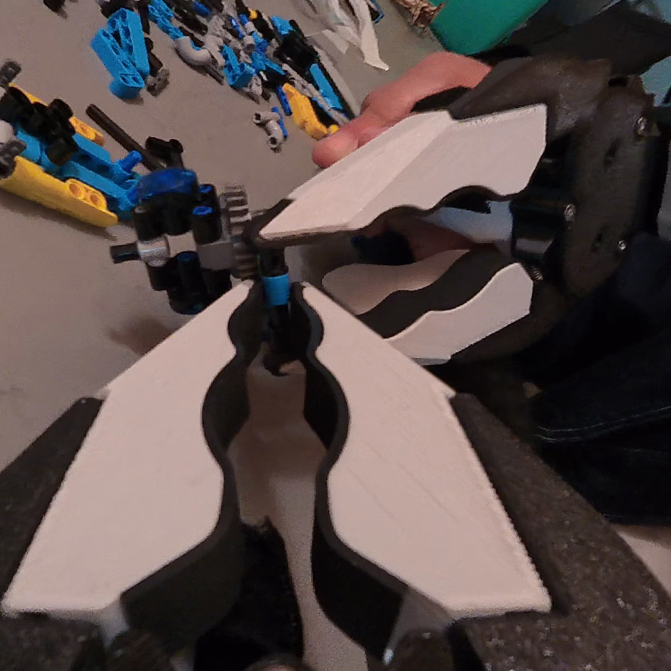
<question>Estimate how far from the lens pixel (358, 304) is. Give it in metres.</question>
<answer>It's 0.193 metres away.</answer>
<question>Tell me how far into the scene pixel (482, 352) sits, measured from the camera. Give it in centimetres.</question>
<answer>Around 19.9 centimetres.</answer>
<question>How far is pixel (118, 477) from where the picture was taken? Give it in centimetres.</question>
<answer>It's roughly 7.6 centimetres from the lens.</answer>
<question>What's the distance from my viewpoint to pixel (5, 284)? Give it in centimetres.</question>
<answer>That's 15.5 centimetres.</answer>
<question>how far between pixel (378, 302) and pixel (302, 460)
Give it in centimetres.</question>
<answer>Roughly 7.2 centimetres.</answer>
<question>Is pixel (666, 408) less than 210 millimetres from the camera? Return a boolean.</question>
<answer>False</answer>
